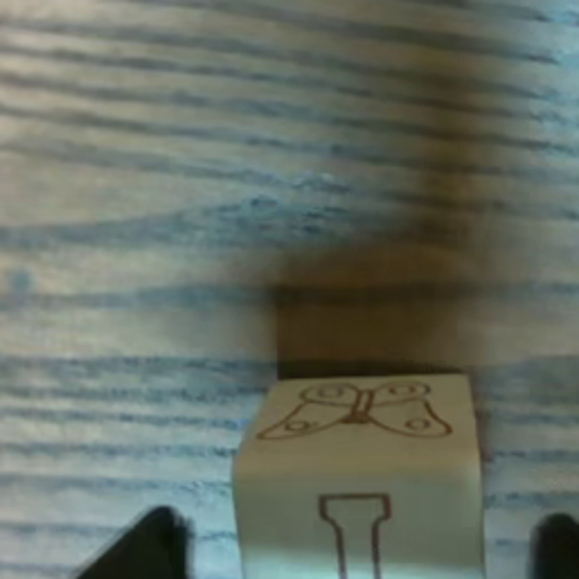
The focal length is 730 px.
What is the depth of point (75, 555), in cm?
12.6
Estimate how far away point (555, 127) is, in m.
0.105
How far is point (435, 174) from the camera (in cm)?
10.7
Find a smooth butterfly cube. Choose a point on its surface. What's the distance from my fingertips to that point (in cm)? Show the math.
Where the fingertips would meet: pixel (377, 549), depth ≈ 9.5 cm
Smooth butterfly cube: pixel (357, 462), depth ≈ 8.5 cm
Ahead = object depth - fingertip depth = 8.5 - 9.5 = -1.0 cm
Right of the fingertips ≈ -0.2 cm
Down from the fingertips ≈ -1.4 cm
Distance = sqrt(ahead^2 + right^2 + down^2) = sqrt((-1.0)^2 + (-0.2)^2 + (-1.4)^2) = 1.7 cm
